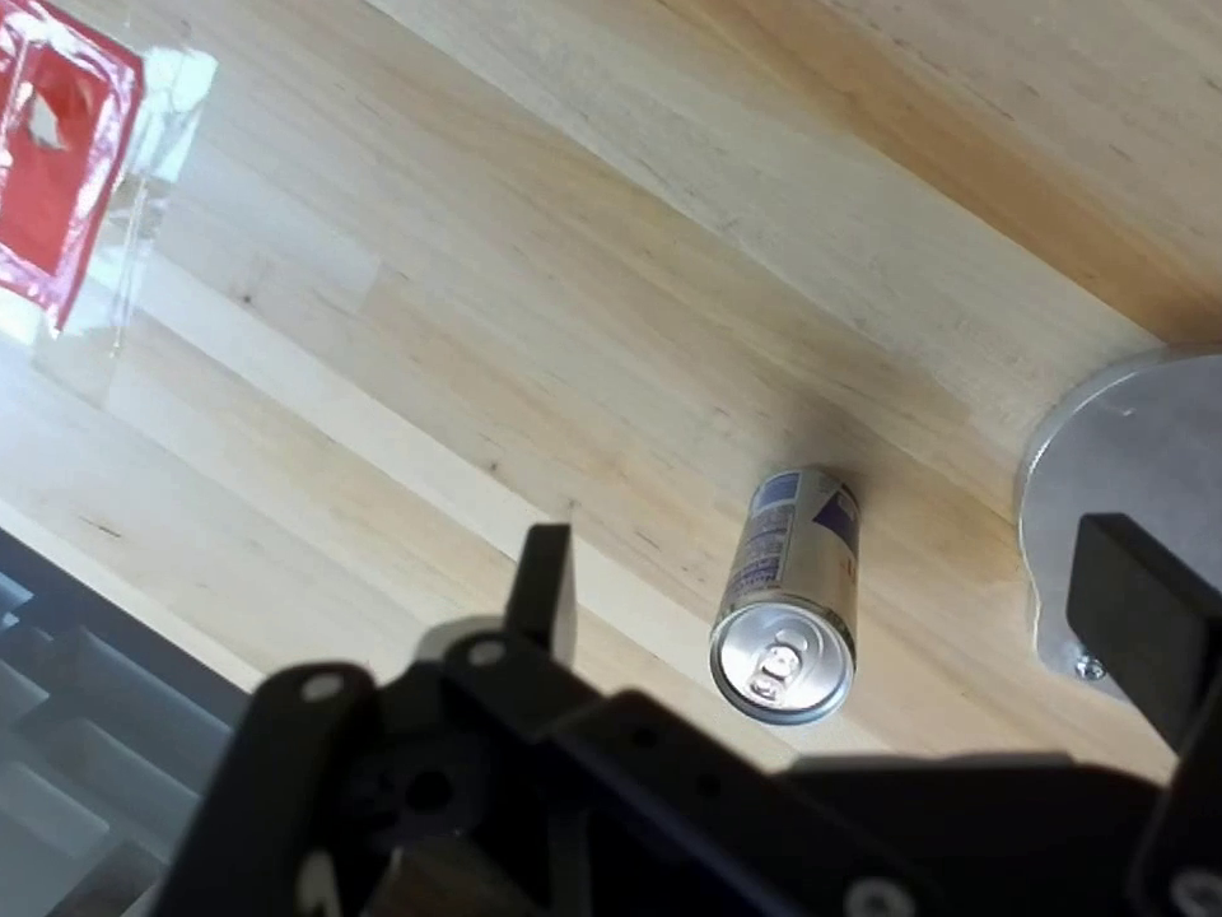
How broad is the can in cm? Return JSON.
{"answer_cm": 4.9}
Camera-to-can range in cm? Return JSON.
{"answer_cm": 32.7}
